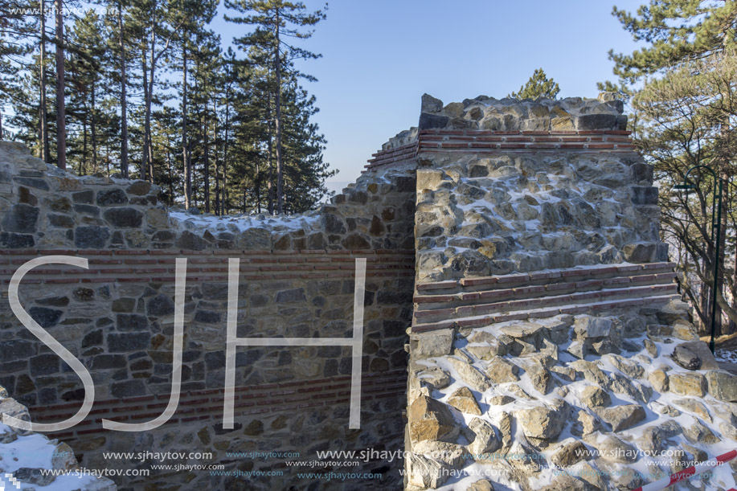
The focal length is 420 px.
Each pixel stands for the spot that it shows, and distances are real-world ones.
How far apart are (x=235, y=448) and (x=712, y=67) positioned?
10961mm

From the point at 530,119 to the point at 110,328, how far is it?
14.9ft

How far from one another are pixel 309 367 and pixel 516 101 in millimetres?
3539

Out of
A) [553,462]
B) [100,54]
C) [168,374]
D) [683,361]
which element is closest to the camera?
[553,462]

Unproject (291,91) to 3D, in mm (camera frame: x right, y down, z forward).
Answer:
(-3294, -6587, 17844)

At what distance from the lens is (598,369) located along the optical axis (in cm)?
299

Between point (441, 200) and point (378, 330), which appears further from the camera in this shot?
point (378, 330)

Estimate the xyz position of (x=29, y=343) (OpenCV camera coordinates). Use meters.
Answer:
(-2.93, 0.85, 3.62)

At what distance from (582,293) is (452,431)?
5.82 ft

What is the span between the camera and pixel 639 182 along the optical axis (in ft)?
13.7

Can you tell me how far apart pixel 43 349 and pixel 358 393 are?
2.97 m

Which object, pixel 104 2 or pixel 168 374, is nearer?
pixel 168 374

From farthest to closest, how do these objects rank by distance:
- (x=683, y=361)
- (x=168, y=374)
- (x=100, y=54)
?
(x=100, y=54) > (x=168, y=374) > (x=683, y=361)

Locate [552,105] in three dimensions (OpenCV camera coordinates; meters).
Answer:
(1.93, -1.47, 4.39)

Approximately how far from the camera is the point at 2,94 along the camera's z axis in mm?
14102

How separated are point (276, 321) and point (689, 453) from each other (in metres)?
3.45

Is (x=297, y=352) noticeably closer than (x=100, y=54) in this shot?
Yes

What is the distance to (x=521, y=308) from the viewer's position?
3.32 metres

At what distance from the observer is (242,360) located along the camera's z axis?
166 inches

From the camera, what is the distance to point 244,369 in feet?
13.8

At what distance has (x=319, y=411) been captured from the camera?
14.5 ft

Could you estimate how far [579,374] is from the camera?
2943mm

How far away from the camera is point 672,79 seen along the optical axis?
28.6 ft
